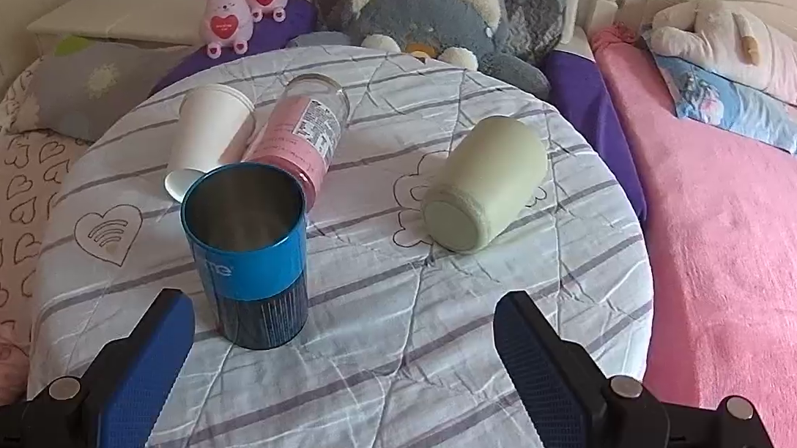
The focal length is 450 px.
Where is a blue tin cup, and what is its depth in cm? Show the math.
Position in the image: (242, 214)
Opposite edges: (194, 257), (305, 254)
Apparent span = √((305 − 194)² + (257 − 254)²) = 111 px
Actual span ≈ 5.8 cm
Distance from the camera = focal length × actual span / apparent span = 450 × 5.8 / 111 = 23.5 cm
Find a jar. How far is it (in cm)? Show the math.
Position in the image: (299, 137)
Opposite edges: (268, 119), (334, 152)
Apparent span = √((334 − 268)² + (152 − 119)²) = 74 px
Actual span ≈ 6.1 cm
Distance from the camera = focal length × actual span / apparent span = 450 × 6.1 / 74 = 37.1 cm
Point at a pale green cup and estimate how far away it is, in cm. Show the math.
Position in the image: (498, 164)
Opposite edges: (449, 156), (518, 214)
Apparent span = √((518 − 449)² + (214 − 156)²) = 90 px
Actual span ≈ 7.0 cm
Distance from the camera = focal length × actual span / apparent span = 450 × 7.0 / 90 = 35.0 cm
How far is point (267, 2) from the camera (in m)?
1.011
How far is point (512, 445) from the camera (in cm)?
22.4
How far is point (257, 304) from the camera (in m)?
0.238
